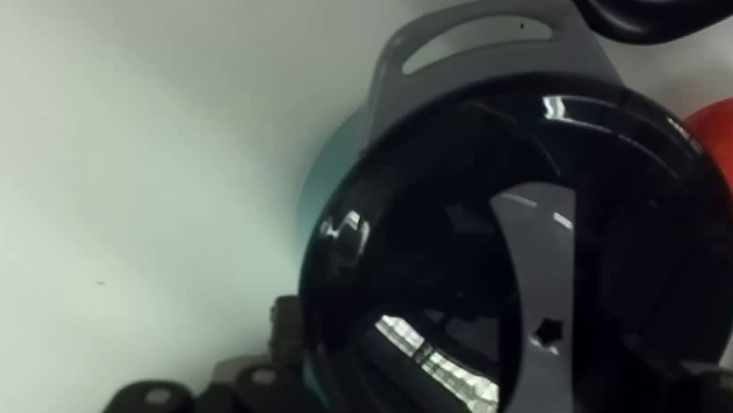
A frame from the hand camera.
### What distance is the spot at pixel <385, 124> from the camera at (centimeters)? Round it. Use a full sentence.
The estimated depth of the spot at pixel <385, 124> from the camera is 16 centimeters.

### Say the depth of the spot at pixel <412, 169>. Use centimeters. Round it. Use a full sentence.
Relative to the camera, the spot at pixel <412, 169> sits at a depth of 16 centimeters.

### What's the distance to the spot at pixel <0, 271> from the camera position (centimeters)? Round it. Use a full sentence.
In camera coordinates, the spot at pixel <0, 271> has a depth of 22 centimeters.

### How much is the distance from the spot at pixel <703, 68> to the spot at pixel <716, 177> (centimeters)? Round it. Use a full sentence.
In the real scene, the spot at pixel <703, 68> and the spot at pixel <716, 177> are separated by 10 centimeters, point to point.

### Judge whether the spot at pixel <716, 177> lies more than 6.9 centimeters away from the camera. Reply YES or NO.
YES.

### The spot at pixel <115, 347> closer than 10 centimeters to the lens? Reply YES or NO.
NO.

